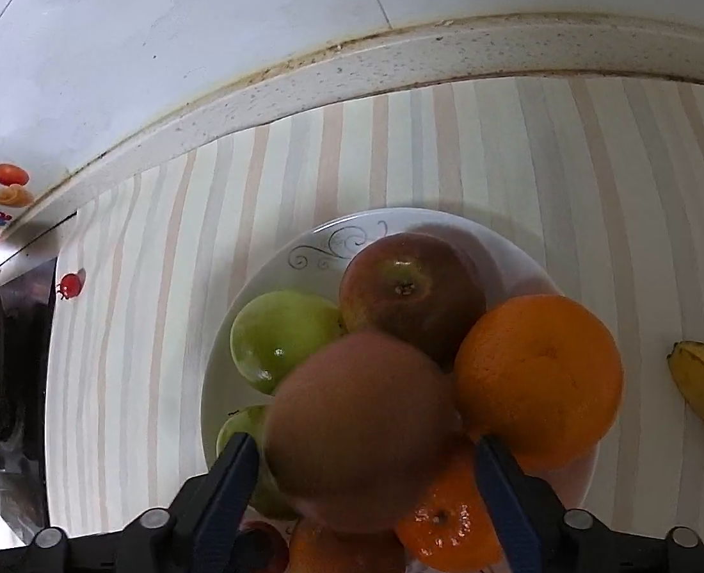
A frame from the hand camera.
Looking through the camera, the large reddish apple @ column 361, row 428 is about 10.9 centimeters away.
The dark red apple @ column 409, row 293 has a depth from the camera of 14.8 centimeters.
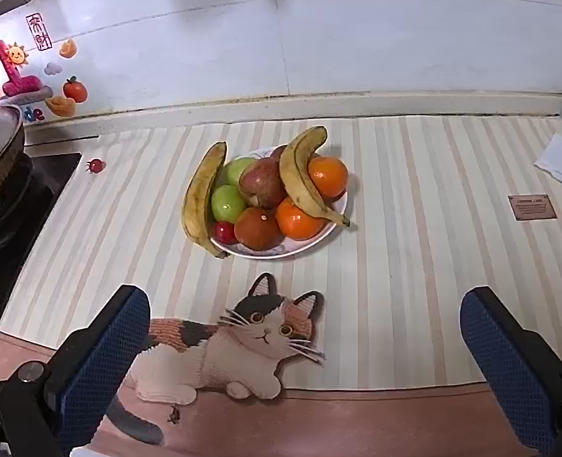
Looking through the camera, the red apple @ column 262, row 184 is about 47.7 centimeters away.
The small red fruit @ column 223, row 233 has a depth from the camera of 49.2 centimeters.
